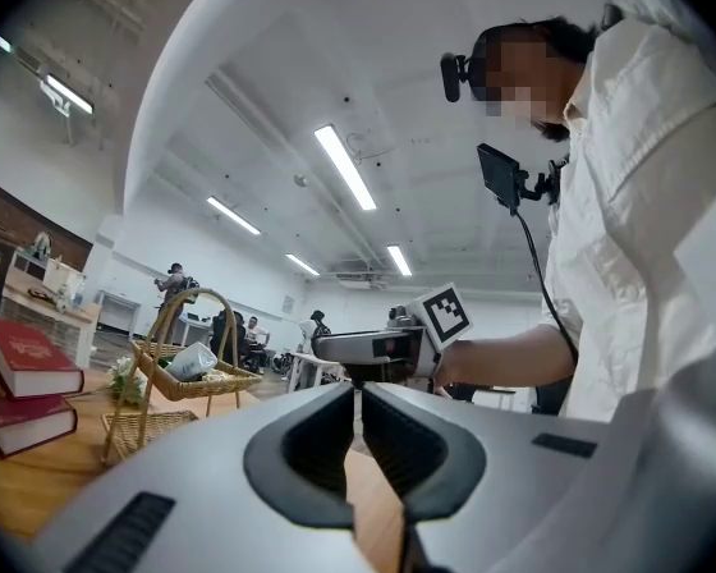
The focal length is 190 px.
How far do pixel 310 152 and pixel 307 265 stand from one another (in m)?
2.91

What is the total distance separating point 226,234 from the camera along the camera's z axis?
4.36 m

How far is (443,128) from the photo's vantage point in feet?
6.56

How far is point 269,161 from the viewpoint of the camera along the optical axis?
9.041ft

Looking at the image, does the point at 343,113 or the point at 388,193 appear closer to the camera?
the point at 343,113

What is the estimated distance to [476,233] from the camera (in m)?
3.81

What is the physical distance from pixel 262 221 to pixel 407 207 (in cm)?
345.4

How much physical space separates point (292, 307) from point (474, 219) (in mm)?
5681

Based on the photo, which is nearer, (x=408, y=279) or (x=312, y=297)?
(x=408, y=279)

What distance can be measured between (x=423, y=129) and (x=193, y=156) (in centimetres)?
396.2

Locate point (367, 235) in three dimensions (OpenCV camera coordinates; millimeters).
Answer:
(238, -1244, 4663)

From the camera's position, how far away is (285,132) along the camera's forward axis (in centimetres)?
229.8

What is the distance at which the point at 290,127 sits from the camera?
2.22m

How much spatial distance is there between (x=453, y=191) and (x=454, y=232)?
119.2 cm

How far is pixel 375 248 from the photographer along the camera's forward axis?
16.487ft

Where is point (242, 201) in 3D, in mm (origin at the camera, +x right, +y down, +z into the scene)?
(-2581, -1923, 3754)

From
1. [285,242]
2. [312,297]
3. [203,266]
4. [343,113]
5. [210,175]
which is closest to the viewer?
[343,113]

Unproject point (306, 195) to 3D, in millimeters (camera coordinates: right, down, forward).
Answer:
(-986, -1762, 3450)

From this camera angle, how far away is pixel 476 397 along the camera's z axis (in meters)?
3.38

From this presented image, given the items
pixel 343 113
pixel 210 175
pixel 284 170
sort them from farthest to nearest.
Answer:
pixel 210 175 > pixel 284 170 > pixel 343 113

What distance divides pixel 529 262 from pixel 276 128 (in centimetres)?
625.1

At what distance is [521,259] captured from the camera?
4140mm

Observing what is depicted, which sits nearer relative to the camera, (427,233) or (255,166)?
(255,166)
